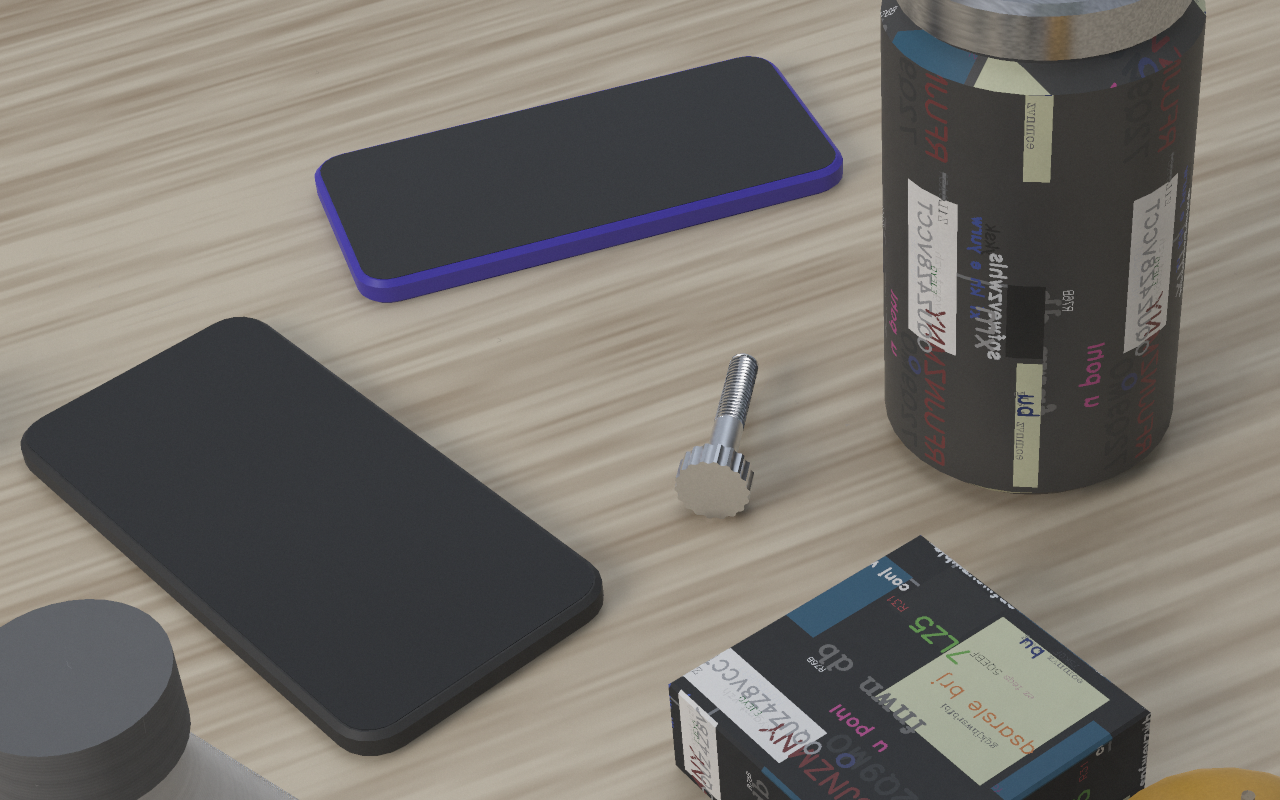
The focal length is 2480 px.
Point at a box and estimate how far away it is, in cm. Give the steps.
Pixel: (906, 700)
Endpoints: (697, 667), (1092, 667)
Size in the image = 1092 - 697 = 395 px
Actual size ~ 8.6 cm
Distance = focal length * actual size / size in the image = 2480 * 8.6 / 395 = 54.0 cm
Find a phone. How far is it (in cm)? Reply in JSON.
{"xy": [313, 532], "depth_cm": 61.9}
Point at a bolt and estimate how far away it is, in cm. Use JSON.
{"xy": [719, 461], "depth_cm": 61.3}
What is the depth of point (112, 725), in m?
0.333
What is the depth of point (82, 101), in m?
0.799
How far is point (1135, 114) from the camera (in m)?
0.548
